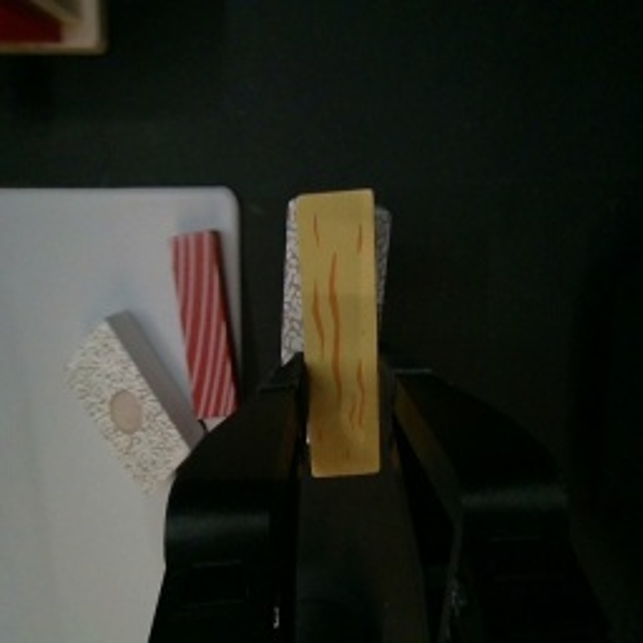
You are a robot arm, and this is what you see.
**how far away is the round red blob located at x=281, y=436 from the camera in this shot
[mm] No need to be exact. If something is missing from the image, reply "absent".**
absent

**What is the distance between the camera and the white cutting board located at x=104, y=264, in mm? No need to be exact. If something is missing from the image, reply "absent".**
231 mm.

